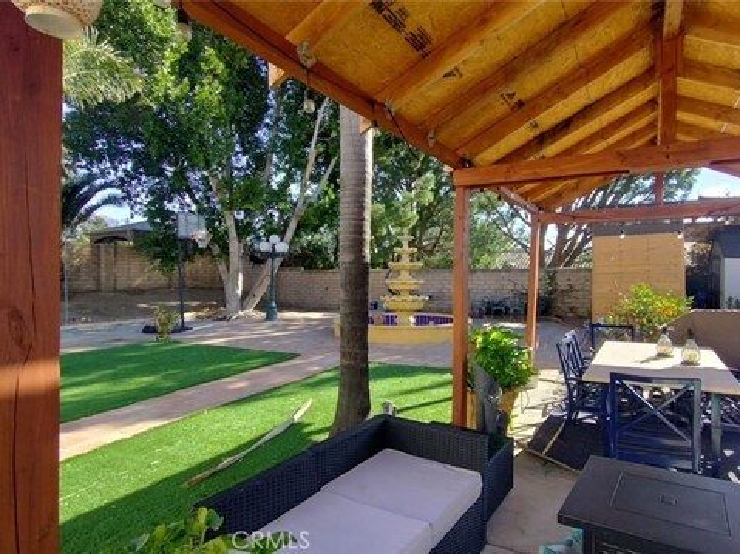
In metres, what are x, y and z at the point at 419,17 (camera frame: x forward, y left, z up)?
(2.32, -0.26, 1.33)

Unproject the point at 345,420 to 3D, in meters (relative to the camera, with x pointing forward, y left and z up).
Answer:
(3.76, 0.20, -1.18)

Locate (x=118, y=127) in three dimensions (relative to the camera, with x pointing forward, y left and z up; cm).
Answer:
(1331, 707, 423)

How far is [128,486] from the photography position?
3.22 m

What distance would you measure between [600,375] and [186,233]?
34.4 ft

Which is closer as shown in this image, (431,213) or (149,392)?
(149,392)

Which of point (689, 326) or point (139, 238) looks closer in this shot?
point (689, 326)

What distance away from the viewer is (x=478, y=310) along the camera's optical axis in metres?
14.2

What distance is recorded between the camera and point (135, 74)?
843 centimetres

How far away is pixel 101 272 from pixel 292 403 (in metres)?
15.7

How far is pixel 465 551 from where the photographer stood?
2254mm

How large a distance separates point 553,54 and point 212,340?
8730mm

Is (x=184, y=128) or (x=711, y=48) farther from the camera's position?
(x=184, y=128)

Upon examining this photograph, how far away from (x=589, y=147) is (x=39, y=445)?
18.5 feet

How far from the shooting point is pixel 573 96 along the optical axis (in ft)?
11.8

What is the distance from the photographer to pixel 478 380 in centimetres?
347

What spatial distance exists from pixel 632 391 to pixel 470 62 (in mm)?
2386

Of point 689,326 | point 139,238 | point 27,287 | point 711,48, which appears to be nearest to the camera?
point 27,287

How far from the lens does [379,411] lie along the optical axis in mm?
4776

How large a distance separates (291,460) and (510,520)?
1.46m

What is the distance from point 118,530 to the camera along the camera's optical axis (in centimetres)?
268

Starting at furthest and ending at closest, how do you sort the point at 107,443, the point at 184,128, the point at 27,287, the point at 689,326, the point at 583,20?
the point at 184,128 → the point at 689,326 → the point at 107,443 → the point at 583,20 → the point at 27,287

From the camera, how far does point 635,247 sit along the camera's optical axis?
11.0 m
